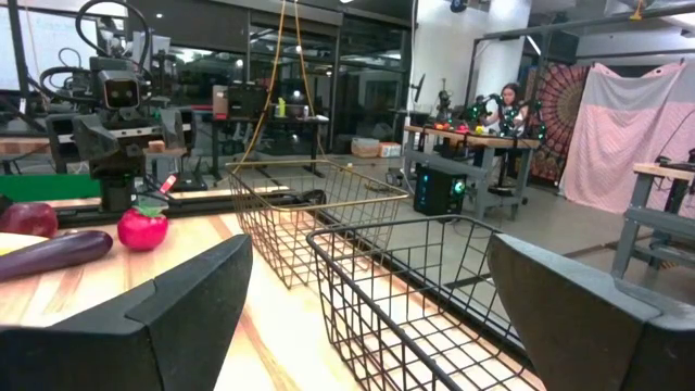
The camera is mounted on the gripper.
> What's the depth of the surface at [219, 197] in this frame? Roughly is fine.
74 centimeters
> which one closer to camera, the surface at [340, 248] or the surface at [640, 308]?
the surface at [640, 308]
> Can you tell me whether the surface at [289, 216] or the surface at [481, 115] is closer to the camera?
the surface at [289, 216]
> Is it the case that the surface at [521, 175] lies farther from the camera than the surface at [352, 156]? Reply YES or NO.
NO
